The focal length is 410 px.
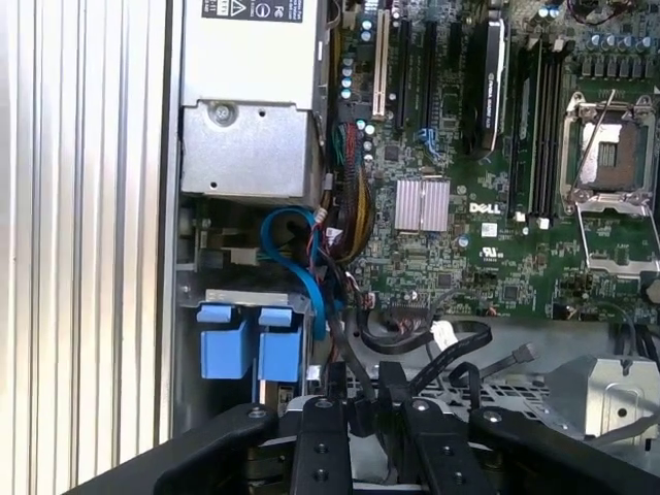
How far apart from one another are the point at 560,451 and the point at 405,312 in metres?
0.26

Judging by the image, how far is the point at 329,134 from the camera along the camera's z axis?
329mm

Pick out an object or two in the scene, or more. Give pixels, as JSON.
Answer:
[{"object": "blue cable", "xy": [301, 271]}]

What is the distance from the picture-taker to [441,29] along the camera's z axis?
1.096ft

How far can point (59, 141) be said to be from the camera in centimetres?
36.7

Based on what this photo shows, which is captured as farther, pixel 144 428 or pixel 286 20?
pixel 144 428

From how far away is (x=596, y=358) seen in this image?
0.27m

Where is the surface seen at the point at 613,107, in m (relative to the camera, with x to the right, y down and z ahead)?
(0.234, -0.120, 0.334)

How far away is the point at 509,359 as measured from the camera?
344 mm

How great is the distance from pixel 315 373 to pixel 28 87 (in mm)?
362

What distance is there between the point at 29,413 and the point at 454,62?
0.50 meters

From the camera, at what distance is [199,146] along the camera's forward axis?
20.4cm

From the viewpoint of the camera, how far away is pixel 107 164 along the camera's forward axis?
368mm

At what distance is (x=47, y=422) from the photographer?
1.264 ft

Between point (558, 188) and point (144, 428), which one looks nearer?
point (558, 188)

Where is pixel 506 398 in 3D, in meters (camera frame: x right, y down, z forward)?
(0.143, 0.119, 0.328)

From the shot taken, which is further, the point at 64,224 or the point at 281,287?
the point at 64,224

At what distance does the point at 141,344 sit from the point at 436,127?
1.082ft
